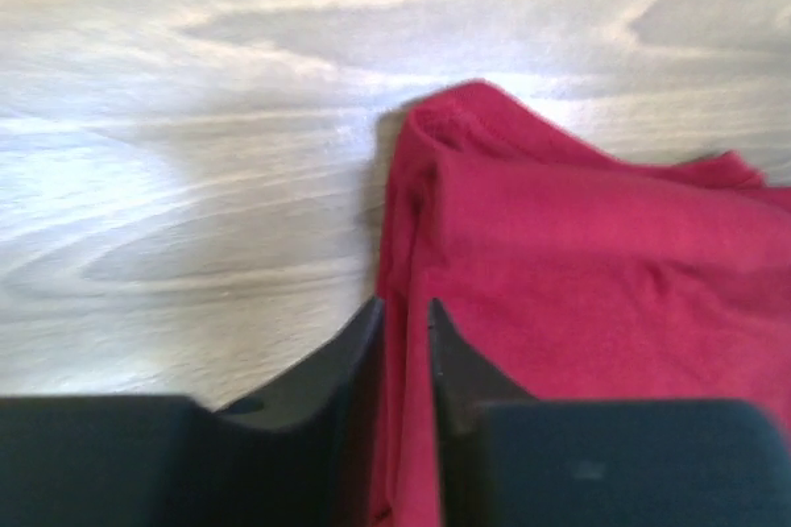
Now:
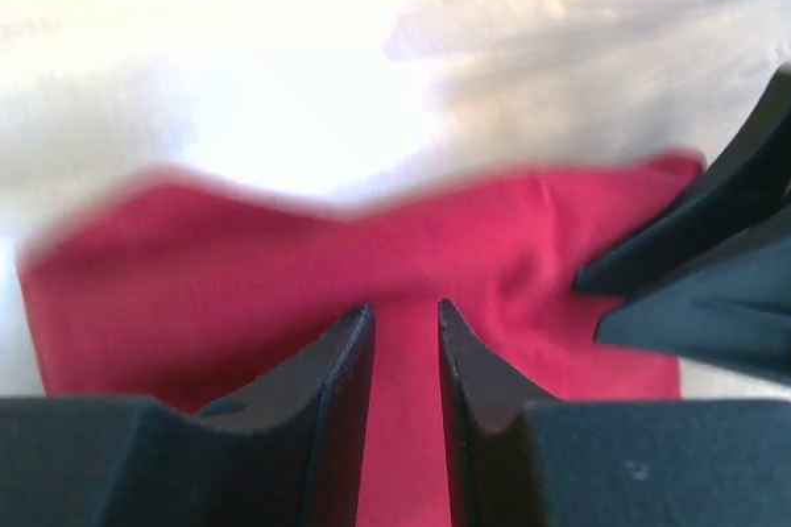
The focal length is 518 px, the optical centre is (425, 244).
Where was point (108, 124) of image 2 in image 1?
[454, 40]
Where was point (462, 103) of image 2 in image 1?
[683, 84]
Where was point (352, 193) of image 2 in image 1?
[588, 131]
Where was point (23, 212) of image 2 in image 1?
[395, 86]
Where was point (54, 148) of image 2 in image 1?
[422, 48]
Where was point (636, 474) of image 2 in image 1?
on the gripper
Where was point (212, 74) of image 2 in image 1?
[522, 21]
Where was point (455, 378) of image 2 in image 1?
on the gripper
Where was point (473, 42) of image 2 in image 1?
[705, 37]
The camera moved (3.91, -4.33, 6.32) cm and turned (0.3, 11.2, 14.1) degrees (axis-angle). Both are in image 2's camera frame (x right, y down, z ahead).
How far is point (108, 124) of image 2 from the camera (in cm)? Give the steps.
In image 1: (454, 40)
Lens distortion: small
Without the rotation = (454, 40) rotated by (-0.3, -11.2, -14.1) degrees = (302, 51)
Parallax in x = 302 - 108 = 194 px
Pixels from centre = 302 - 425 = -123 px
Depth = (focal length * move right - pixels from centre * move ahead) / parallax = (518 * 3.91 - (-123) * 6.32) / 194 = (2025.38 - (-777.36)) / 194 = 2802.74 / 194 = 14.4 cm
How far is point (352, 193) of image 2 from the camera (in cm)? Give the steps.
In image 1: (588, 131)
Lens distortion: small
Without the rotation = (588, 131) rotated by (-0.3, -11.2, -14.1) degrees = (452, 115)
Parallax in x = 452 - 352 = 100 px
Pixels from centre = 452 - 425 = 27 px
Depth = (focal length * move right - pixels from centre * move ahead) / parallax = (518 * 3.91 - 27 * 6.32) / 100 = (2025.38 - 170.64) / 100 = 1854.74 / 100 = 18.5 cm
